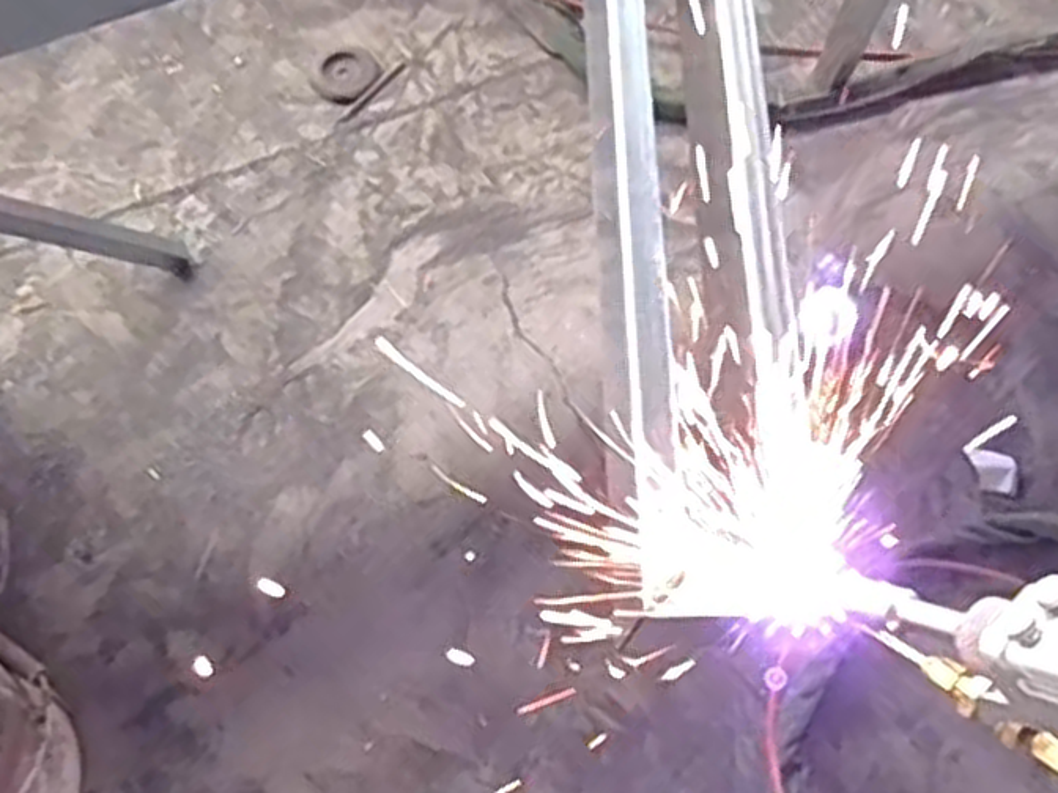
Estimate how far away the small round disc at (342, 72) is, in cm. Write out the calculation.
Edge pixels: (320, 96), (369, 51)
Physical size ~ 9.6 cm
Size in pixels = sqrt((369 - 320)**2 + (96 - 51)**2) = 67 px
Focal length ~ 1100 px
Distance from the camera = focal length * physical size / size in pixels = 1100 * 9.6 / 67 = 157.6 cm
